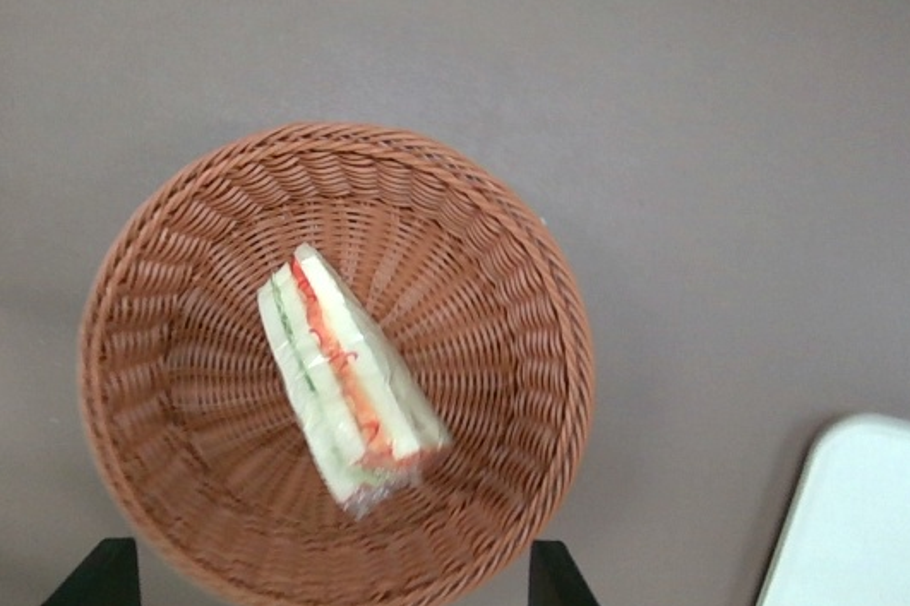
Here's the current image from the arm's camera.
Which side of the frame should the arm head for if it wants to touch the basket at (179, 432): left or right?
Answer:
left
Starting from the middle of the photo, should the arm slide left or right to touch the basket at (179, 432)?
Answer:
left
